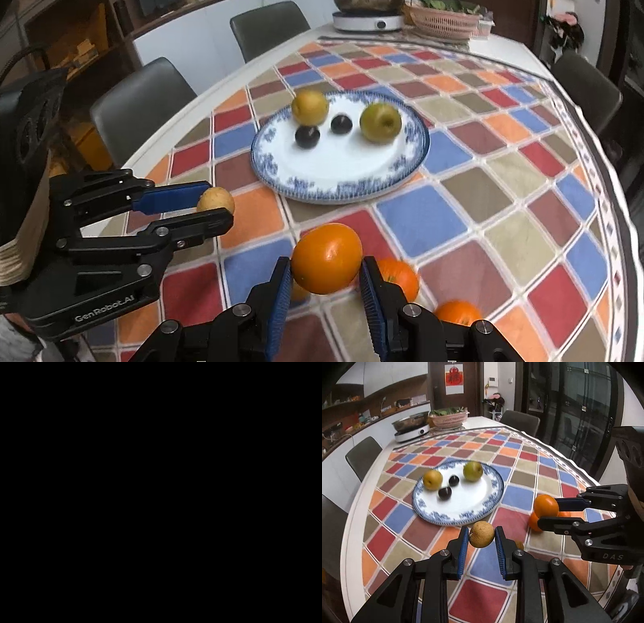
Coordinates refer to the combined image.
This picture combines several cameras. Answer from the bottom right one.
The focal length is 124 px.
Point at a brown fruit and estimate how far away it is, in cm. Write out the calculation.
Location: (481, 534)
Edge pixels: (482, 520), (482, 548)
Size in pixels = 548 - 520 = 28 px
Actual size ≈ 2.7 cm
Distance from the camera = focal length * actual size / size in pixels = 124 * 2.7 / 28 = 12.0 cm
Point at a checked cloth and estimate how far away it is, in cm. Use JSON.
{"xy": [525, 494], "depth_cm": 27.9}
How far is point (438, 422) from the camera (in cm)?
61.7
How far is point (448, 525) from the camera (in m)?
0.210
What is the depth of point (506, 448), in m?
0.455
